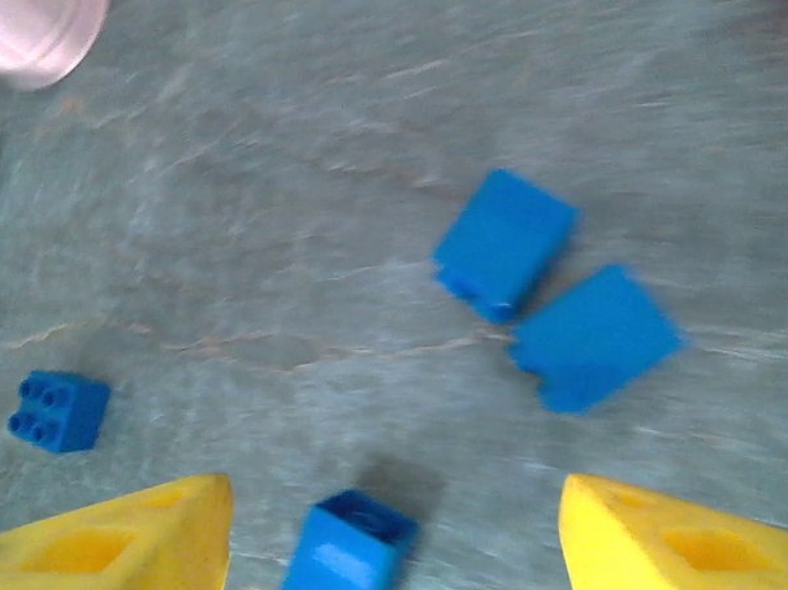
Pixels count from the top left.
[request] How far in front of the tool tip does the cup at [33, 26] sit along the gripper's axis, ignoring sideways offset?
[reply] Approx. 23.8 cm
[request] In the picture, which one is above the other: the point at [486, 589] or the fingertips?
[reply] The fingertips
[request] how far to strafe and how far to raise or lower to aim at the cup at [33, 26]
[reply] 19.3 cm left / 9.0 cm up
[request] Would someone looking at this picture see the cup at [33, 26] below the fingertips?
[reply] No
